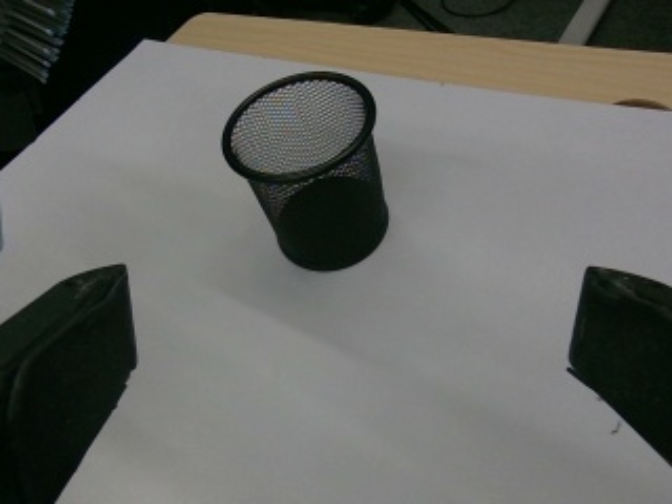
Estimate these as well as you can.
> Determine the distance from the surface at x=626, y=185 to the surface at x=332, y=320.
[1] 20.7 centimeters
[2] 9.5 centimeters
[1]
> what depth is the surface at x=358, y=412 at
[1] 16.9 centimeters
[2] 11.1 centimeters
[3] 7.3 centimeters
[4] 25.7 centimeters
[4]
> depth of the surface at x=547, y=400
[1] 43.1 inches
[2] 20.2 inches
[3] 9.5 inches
[3]
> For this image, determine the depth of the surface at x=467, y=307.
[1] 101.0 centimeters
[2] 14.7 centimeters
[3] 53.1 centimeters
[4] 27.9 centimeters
[4]
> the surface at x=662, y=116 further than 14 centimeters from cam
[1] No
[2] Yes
[2]
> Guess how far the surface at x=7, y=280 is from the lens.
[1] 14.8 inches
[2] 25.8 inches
[1]
